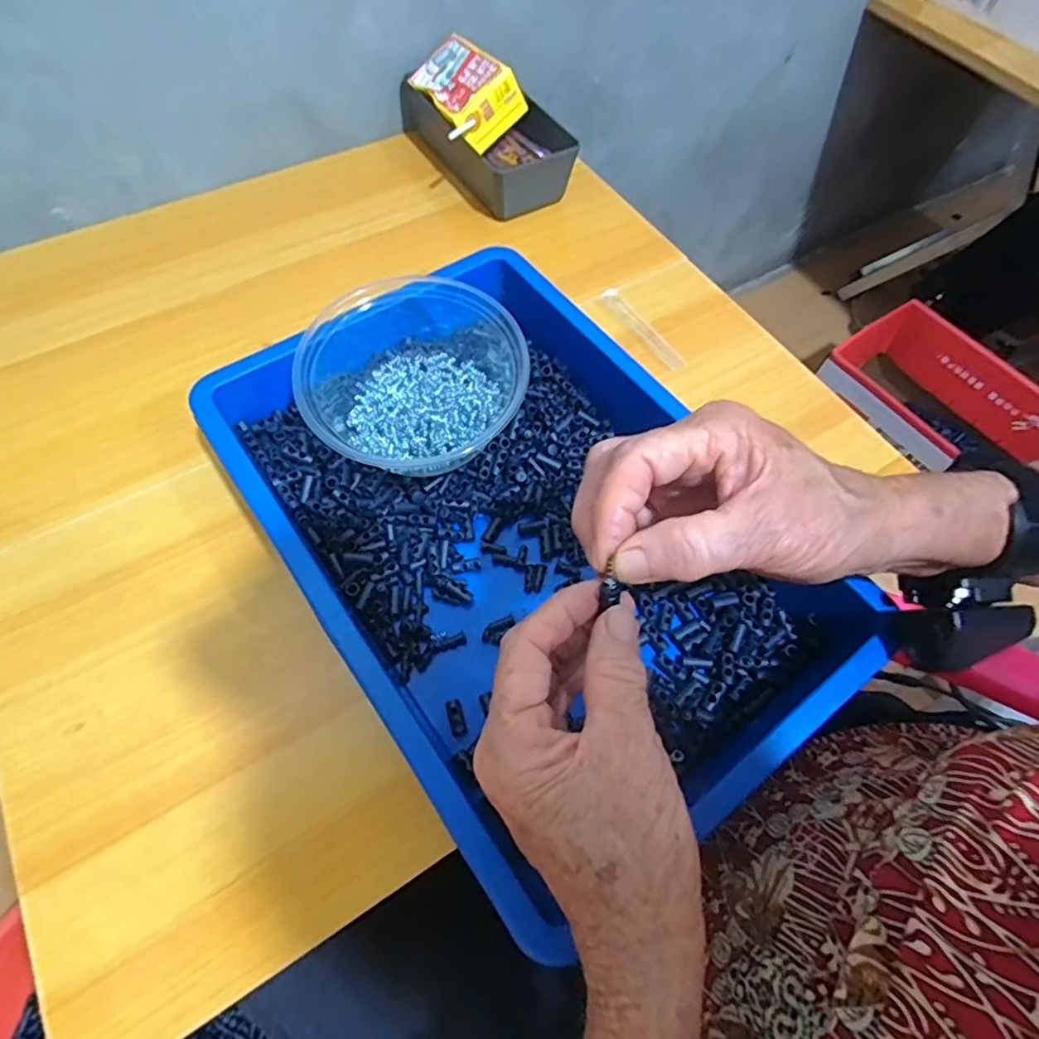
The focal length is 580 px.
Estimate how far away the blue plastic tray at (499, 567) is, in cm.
35.8
